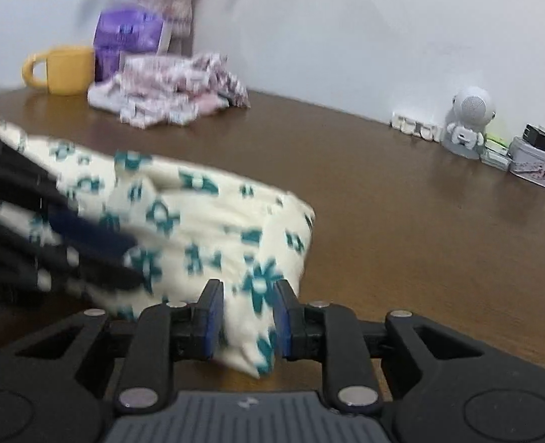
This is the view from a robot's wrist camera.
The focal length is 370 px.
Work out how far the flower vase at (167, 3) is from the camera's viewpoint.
Approximately 67.8 centimeters.

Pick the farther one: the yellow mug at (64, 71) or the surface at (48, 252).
The yellow mug at (64, 71).

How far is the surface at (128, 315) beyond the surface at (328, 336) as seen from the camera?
Approximately 11.2 centimeters.

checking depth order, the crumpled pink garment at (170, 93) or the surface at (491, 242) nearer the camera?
The surface at (491, 242).

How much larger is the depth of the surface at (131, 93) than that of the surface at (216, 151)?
Approximately 7.5 centimeters.

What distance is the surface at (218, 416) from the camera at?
Approximately 5.3 centimeters.

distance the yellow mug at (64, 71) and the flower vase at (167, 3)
Approximately 27.6 centimeters.

